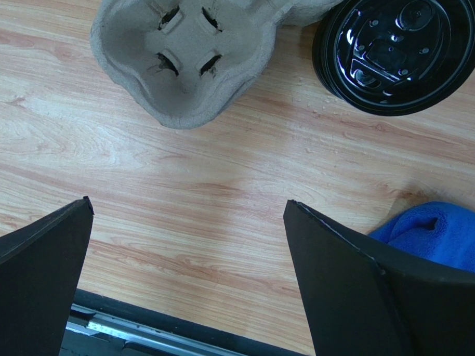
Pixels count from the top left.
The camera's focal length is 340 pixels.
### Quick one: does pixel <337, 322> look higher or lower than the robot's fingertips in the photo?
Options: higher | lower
lower

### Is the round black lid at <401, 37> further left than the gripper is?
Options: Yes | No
No

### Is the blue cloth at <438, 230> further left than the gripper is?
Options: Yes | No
No

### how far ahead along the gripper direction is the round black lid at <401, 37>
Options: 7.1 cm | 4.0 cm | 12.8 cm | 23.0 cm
12.8 cm

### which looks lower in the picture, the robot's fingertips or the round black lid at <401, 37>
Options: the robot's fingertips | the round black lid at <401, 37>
the robot's fingertips

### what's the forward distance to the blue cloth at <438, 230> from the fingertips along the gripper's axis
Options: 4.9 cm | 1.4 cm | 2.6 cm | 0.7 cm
4.9 cm

